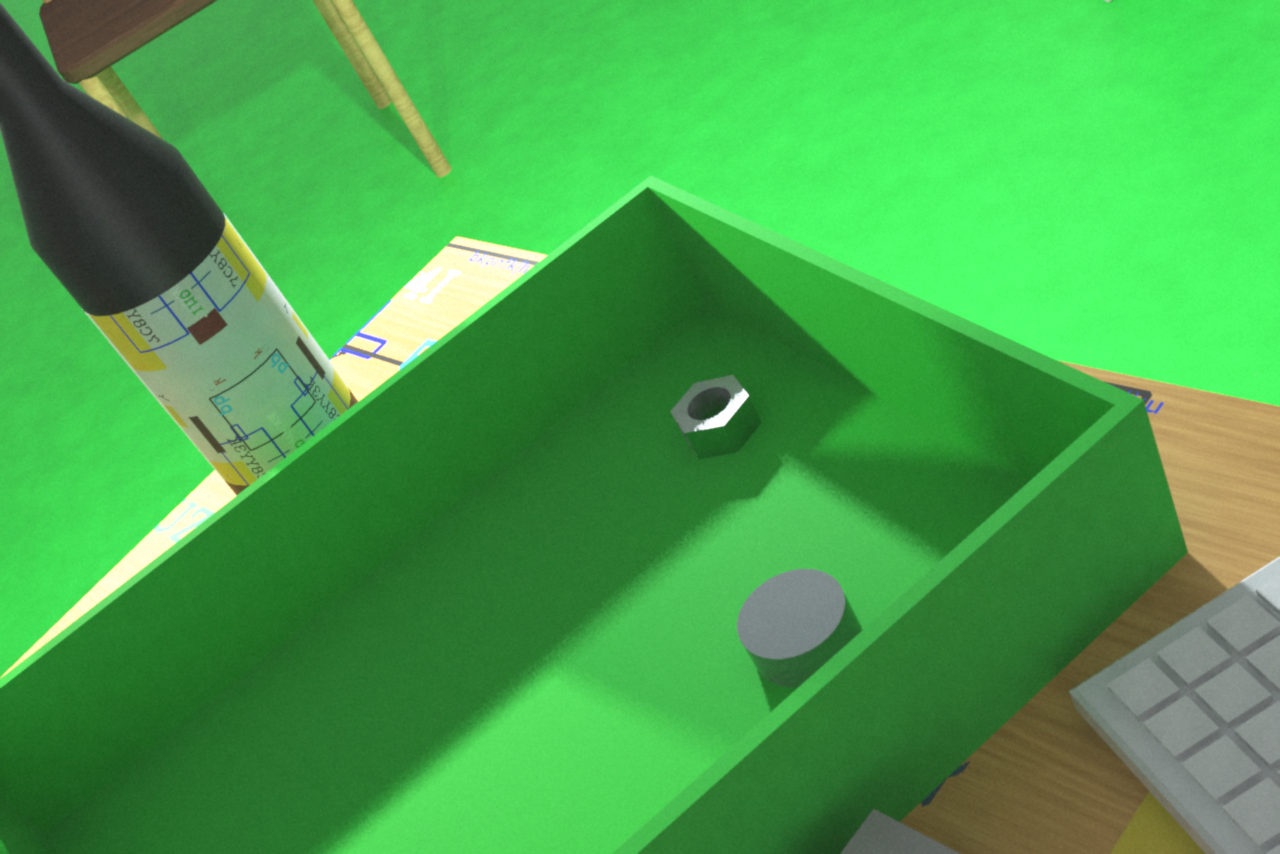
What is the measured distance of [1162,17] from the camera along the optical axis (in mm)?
2028

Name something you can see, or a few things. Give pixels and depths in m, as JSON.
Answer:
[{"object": "cap", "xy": [795, 625], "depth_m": 0.564}]

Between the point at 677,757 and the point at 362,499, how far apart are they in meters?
0.21

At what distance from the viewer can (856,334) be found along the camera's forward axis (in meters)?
0.64

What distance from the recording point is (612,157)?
2367 mm

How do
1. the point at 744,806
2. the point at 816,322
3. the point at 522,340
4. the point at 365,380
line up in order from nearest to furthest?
the point at 744,806
the point at 816,322
the point at 522,340
the point at 365,380

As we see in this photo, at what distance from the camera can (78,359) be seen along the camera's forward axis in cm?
262.9

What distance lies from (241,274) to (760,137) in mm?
1607

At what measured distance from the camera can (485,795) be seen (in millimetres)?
591

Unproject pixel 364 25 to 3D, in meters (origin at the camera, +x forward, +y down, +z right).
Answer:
(2.394, -0.618, -0.424)

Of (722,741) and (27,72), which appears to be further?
(27,72)

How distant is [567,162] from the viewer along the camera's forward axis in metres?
2.42

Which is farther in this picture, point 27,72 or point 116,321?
point 116,321

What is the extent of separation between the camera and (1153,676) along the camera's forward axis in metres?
0.49

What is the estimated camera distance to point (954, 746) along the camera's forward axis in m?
0.51

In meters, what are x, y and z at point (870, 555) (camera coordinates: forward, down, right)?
(0.598, 0.049, 0.089)

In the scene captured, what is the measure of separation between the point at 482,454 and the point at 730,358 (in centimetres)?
12.4

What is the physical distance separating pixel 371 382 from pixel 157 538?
139mm
